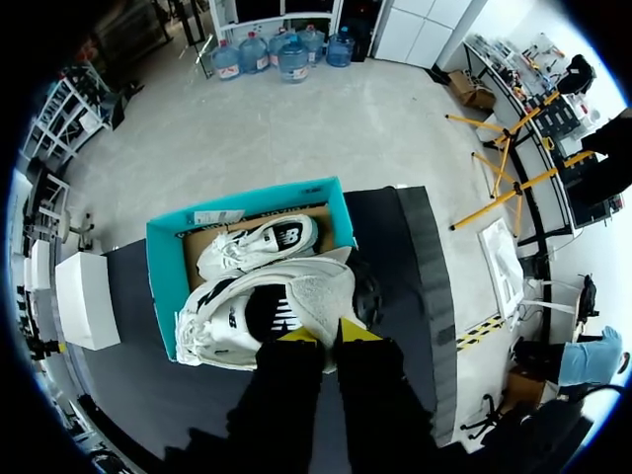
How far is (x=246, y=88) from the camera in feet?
4.751

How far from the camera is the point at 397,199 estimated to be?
1.754 ft

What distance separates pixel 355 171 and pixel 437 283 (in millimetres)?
1091

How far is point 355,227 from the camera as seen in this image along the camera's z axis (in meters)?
0.507

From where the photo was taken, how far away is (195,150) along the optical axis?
1288mm

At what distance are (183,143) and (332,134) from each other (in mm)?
1278

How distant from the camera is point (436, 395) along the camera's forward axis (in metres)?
0.455

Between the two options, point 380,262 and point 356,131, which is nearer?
point 380,262

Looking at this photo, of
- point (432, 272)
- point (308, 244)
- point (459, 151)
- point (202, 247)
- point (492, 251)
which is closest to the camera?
point (308, 244)

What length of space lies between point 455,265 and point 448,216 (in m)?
0.381

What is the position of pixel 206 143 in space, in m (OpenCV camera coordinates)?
(-0.992, -0.796, 1.309)

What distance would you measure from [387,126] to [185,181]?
1685mm

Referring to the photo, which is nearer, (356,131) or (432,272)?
(432,272)

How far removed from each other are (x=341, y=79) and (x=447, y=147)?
1223mm

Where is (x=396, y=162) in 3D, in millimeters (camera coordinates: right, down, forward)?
(506, -620, 1458)

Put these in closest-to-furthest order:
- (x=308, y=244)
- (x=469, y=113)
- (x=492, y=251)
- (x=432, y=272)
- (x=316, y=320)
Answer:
(x=316, y=320)
(x=308, y=244)
(x=432, y=272)
(x=492, y=251)
(x=469, y=113)

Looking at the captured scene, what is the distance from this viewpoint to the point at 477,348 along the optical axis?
129.1 cm

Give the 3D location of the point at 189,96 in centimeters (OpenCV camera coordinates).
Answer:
(-149.5, -155.0, 138.4)

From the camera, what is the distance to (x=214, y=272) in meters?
0.386

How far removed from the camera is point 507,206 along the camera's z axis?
1.551 metres

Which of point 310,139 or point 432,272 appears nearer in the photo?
point 432,272

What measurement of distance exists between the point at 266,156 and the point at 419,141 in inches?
49.87

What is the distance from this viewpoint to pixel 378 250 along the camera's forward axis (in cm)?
50.5
